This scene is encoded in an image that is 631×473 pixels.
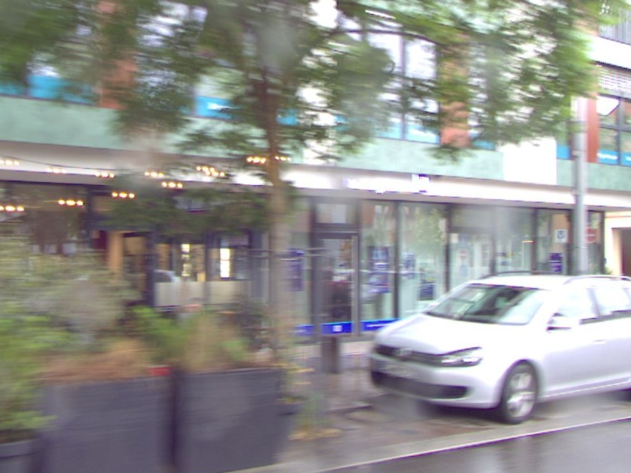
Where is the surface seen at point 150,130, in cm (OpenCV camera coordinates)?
(-132, -82, 573)

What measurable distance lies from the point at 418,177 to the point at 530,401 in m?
7.11

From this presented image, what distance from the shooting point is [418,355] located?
8.08 m

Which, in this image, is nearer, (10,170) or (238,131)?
(238,131)

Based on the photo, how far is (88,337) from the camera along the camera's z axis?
651 centimetres

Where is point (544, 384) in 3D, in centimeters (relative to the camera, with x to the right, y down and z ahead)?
(238, 154, 841)

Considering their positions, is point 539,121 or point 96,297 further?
point 539,121

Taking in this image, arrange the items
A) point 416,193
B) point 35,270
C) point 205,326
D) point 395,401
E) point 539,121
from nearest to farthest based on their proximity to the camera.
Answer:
point 35,270 → point 205,326 → point 539,121 → point 395,401 → point 416,193

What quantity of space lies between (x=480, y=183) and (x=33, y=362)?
13.5 metres

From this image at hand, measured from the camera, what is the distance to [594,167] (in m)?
19.4

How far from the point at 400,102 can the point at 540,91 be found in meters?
1.45

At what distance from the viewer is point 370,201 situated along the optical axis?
17375 mm

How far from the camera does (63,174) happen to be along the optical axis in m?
11.2

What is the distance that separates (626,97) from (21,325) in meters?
19.0

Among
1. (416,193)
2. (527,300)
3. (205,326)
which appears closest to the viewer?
(205,326)

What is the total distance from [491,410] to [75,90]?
5300 millimetres

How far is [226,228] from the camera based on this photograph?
961 centimetres

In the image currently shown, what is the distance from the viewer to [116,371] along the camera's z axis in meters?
5.02

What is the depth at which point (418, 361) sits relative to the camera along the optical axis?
799 centimetres

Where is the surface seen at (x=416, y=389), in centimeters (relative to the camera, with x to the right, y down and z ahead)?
(103, 157, 802)

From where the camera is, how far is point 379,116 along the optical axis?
30.6ft

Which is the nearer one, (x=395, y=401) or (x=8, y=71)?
(x=8, y=71)

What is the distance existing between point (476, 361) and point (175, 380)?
143 inches
